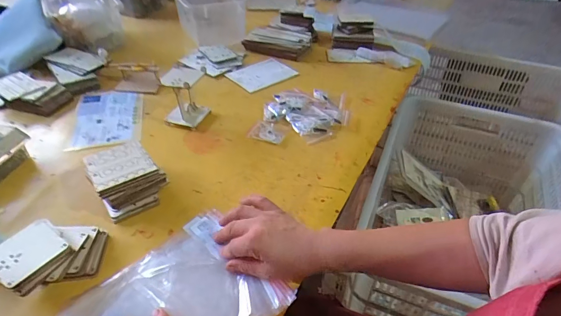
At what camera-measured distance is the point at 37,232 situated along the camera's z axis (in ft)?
1.529

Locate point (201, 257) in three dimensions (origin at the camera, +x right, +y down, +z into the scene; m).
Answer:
(-0.108, 0.137, 0.487)

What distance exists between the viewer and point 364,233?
0.435m

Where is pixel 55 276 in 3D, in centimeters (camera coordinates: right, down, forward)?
(-27.1, 14.4, 43.4)

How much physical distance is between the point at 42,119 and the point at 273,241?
24.81 inches

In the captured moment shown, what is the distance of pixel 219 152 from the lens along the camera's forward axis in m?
0.669

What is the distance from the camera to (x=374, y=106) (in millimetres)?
804

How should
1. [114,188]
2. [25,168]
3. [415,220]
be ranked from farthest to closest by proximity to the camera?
[415,220], [25,168], [114,188]

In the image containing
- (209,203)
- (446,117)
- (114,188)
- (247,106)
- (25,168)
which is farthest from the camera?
(446,117)

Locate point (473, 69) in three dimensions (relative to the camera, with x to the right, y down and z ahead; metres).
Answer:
(0.732, -0.335, 1.326)

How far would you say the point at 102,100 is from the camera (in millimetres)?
821

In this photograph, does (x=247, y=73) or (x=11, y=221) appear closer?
(x=11, y=221)

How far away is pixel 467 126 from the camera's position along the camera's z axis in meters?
0.999

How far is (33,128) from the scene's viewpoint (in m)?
0.743

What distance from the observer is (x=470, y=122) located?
994 millimetres

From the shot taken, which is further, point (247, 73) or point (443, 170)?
point (443, 170)

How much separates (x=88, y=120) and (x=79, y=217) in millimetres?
270

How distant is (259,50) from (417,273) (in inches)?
31.61

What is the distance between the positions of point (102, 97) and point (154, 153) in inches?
10.76

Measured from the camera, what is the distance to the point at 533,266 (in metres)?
0.319

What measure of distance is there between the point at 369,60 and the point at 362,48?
0.057 metres

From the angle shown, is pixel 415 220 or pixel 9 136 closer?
pixel 9 136

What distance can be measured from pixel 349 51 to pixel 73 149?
748 mm
